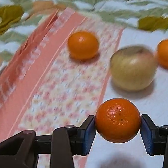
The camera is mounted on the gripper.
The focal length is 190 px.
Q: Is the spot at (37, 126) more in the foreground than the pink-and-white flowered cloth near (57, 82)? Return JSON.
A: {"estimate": true}
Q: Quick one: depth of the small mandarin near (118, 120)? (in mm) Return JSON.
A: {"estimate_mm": 134}
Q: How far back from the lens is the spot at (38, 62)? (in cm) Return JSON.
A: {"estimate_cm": 36.2}
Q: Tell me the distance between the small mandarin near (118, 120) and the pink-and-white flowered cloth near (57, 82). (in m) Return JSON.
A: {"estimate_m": 0.202}
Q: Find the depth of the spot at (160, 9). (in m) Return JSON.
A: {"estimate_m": 0.887}
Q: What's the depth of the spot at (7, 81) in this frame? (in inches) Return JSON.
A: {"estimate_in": 11.8}
